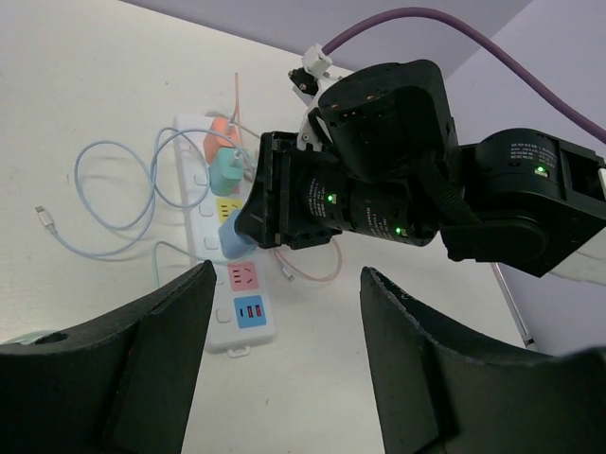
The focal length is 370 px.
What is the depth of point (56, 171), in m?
0.396
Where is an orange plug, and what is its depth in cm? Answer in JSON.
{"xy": [216, 144], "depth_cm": 44.8}
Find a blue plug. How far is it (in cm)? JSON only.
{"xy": [234, 237], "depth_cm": 39.7}
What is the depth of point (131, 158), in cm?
44.7
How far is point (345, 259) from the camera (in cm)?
55.4
